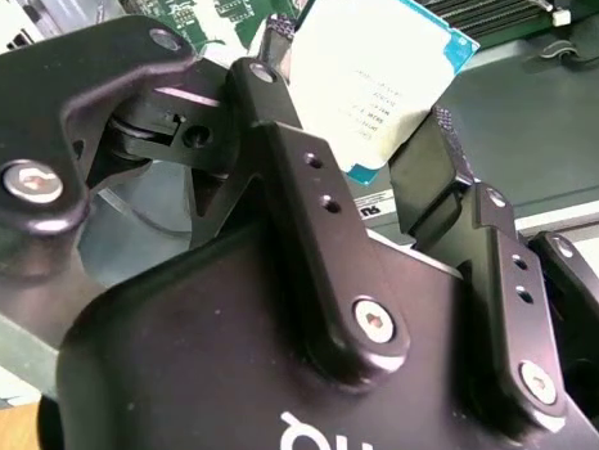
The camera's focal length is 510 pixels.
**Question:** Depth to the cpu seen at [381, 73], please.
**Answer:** 130 mm

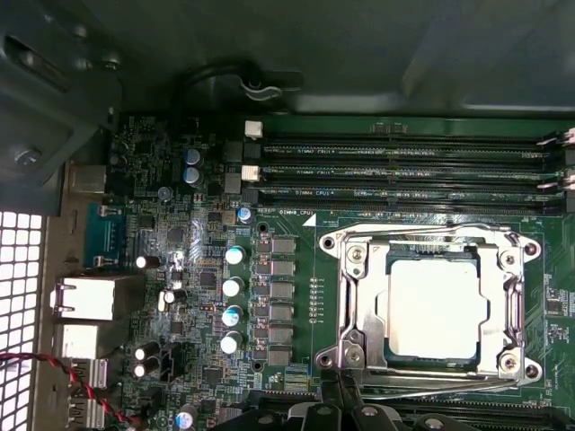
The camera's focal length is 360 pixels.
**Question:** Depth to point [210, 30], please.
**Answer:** 118 mm

